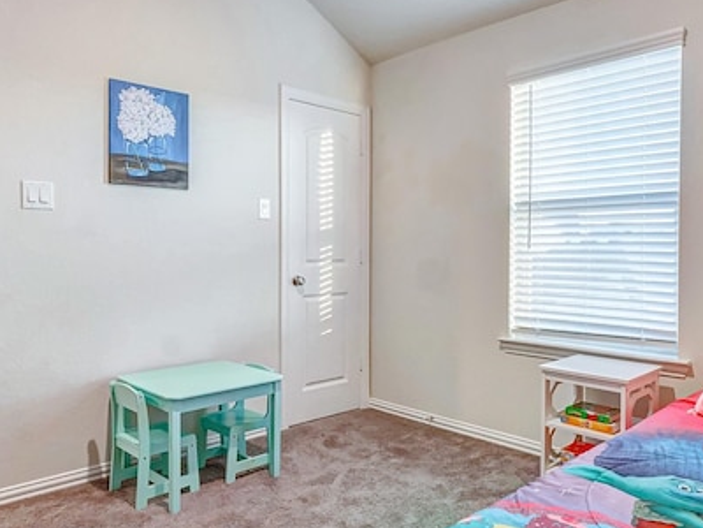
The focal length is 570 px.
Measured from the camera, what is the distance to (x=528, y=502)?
52.6 inches

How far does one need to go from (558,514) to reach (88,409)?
2.29 meters

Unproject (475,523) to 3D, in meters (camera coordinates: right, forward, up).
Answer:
(0.27, 1.25, -0.57)

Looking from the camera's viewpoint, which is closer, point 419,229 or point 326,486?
point 326,486

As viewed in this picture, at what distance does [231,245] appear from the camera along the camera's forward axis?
10.7ft

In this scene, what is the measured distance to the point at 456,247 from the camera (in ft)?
11.4

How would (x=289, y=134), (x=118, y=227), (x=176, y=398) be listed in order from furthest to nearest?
(x=289, y=134) > (x=118, y=227) > (x=176, y=398)

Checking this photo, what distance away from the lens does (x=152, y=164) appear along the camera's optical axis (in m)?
2.93

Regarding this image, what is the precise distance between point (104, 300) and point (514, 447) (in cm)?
228

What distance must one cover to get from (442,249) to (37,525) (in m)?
2.46

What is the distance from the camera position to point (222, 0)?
3.20m

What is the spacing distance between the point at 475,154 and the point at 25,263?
94.2 inches

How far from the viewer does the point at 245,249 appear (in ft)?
10.9

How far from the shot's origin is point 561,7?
2962 millimetres

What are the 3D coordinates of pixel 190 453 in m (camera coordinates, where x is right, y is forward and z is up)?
(-0.71, 2.58, -0.84)

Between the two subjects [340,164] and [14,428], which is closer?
[14,428]

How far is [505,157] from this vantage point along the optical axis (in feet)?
10.5

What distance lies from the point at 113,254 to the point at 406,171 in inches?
73.4

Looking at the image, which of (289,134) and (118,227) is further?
(289,134)

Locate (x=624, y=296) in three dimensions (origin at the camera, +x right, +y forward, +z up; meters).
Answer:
(1.34, 2.75, -0.16)

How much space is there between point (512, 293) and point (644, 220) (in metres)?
0.81

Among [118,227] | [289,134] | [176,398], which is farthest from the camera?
[289,134]

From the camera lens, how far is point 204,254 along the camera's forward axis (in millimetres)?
3164
